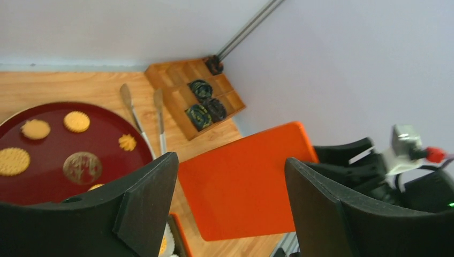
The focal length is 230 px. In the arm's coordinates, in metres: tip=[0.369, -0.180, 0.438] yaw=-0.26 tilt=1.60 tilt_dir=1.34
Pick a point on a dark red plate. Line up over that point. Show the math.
Dark red plate: at (42, 184)
Going straight down, the gripper lands: below the picture
Offset right in the picture ~ -0.104 m
Offset up in the picture ~ 0.114 m
Picture right, in the arm's axes = (cos(yaw), sin(yaw)) = (cos(-0.26), sin(-0.26)) = (0.966, -0.257)
Picture up, in the arm's axes = (-sin(yaw), cos(yaw)) = (0.257, 0.966)
Move = offset right * picture right + offset up * picture up = -0.104 * (0.966, -0.257) + 0.114 * (0.257, 0.966) = (-0.071, 0.137) m
New position = tip + move = (0.369, -0.180) + (-0.071, 0.137) = (0.298, -0.043) m
Length of the move = sqrt((-0.071)**2 + 0.137**2) = 0.154 m
Lined up to begin with (within 0.02 m)? 0.154 >= 0.02, so no
